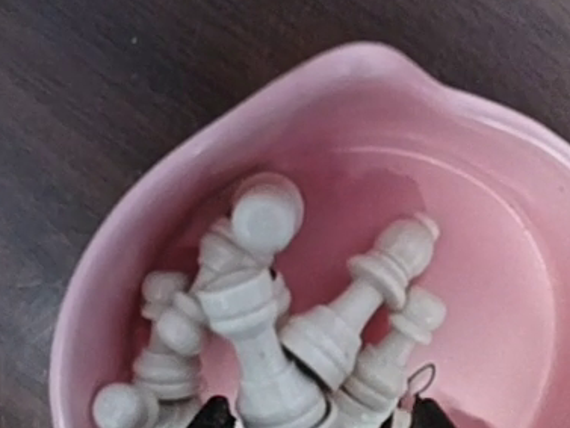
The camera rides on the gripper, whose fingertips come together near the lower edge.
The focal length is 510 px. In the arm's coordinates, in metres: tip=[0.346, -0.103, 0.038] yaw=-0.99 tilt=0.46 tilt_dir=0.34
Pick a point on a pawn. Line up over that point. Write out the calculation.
Pawn: pixel (322, 336)
Spot straight below the gripper: (323, 423)
Offset right in the picture ≈ 0.000 m
Offset up in the picture ≈ 0.019 m
Picture right, in the arm's axes = (cos(yaw), sin(yaw)) = (cos(-0.99), sin(-0.99)) = (0.549, -0.836)
Picture up, in the arm's axes = (-sin(yaw), cos(yaw)) = (0.836, 0.549)
Move = offset right · picture right + offset up · picture up = 0.000 · (0.549, -0.836) + 0.019 · (0.836, 0.549) = (0.016, 0.010) m
New position = tip + move = (0.346, -0.103) + (0.016, 0.010) = (0.362, -0.093) m
Length of the move = √(0.016² + 0.010²) = 0.019 m
Lined up before the move (within 0.02 m)? 0.019 < 0.02, so yes
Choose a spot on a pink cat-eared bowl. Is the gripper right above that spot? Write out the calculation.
Pink cat-eared bowl: pixel (564, 272)
Spot straight below the gripper: (323, 423)
Offset right in the picture ≈ 0.058 m
Offset up in the picture ≈ 0.026 m
Picture right, in the arm's axes = (cos(yaw), sin(yaw)) = (cos(-0.99), sin(-0.99)) = (0.549, -0.836)
Picture up, in the arm's axes = (-sin(yaw), cos(yaw)) = (0.836, 0.549)
Move = offset right · picture right + offset up · picture up = 0.058 · (0.549, -0.836) + 0.026 · (0.836, 0.549) = (0.054, -0.034) m
New position = tip + move = (0.346, -0.103) + (0.054, -0.034) = (0.400, -0.137) m
Length of the move = √(0.054² + (-0.034)²) = 0.064 m
Lined up (within 0.02 m)? 0.064 ≥ 0.02, so no
